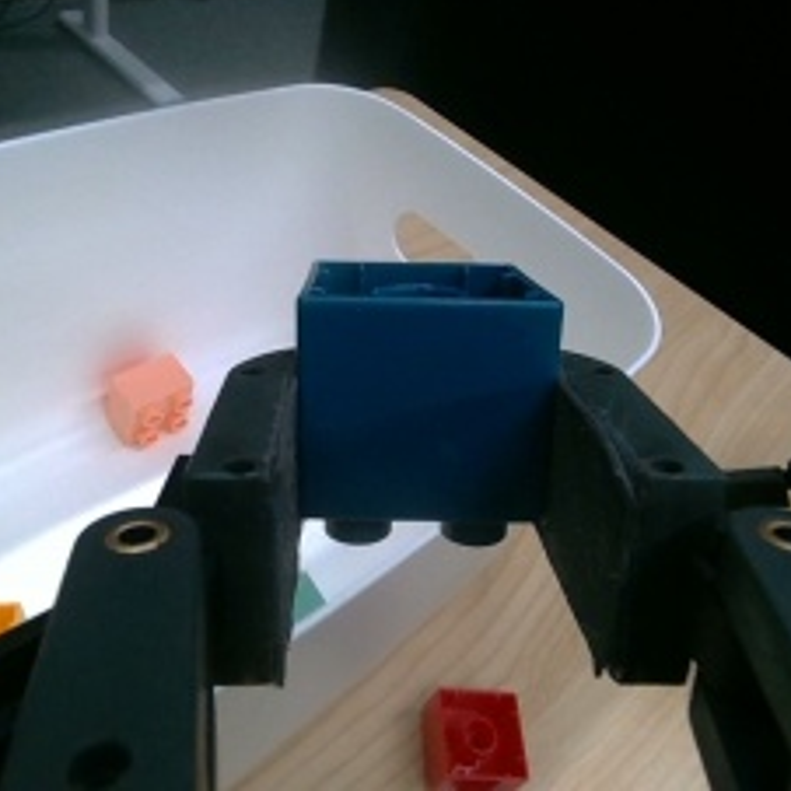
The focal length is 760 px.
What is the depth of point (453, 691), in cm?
28.2
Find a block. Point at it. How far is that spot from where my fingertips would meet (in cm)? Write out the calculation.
Where the fingertips would meet: at (408, 422), depth ≈ 11.4 cm
Block: at (148, 390), depth ≈ 33.0 cm
Forward = object depth − fingertip depth = 33.0 − 11.4 = 21.6 cm
Right of the fingertips ≈ -9.4 cm
Down from the fingertips ≈ 0.0 cm
Straight-line distance = √(forward² + right² + down²) = √(21.6² + (-9.4)² + 0.0²) = 23.6 cm
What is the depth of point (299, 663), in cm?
18.0
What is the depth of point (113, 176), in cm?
27.7
